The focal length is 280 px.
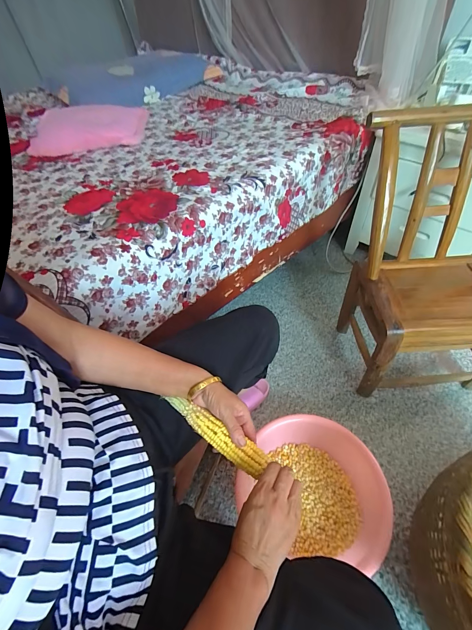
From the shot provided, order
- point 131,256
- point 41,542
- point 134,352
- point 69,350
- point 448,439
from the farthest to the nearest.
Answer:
point 448,439 > point 131,256 > point 134,352 > point 69,350 > point 41,542

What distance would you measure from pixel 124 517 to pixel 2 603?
5.01 inches

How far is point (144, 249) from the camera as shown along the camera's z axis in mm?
612

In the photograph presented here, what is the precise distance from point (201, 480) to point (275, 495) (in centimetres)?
45.4

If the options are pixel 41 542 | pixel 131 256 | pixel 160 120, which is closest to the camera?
pixel 41 542

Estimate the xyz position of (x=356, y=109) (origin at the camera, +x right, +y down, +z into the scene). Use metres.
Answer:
(0.422, -0.719, 0.993)

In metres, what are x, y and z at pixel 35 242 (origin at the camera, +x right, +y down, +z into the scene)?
(-0.437, -0.159, 0.619)

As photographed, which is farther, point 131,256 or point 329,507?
point 329,507

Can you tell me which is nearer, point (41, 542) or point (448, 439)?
point (41, 542)

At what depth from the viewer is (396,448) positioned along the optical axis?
75.8 cm

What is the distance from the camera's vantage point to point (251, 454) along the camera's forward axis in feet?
1.369

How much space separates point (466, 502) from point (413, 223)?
606mm

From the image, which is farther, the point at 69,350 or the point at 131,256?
the point at 131,256

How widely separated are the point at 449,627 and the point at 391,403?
50.7 centimetres

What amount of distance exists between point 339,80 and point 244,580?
1486 millimetres

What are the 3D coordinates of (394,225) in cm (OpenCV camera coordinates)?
(59.0, -33.1, 105.4)

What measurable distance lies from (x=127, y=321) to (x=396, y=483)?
2.532 feet

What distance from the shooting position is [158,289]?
0.683m

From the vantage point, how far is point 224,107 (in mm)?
1144

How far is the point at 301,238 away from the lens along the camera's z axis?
3.369 ft

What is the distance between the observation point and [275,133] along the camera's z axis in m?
0.946

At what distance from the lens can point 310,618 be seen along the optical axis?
30.5cm

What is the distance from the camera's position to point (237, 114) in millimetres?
1113
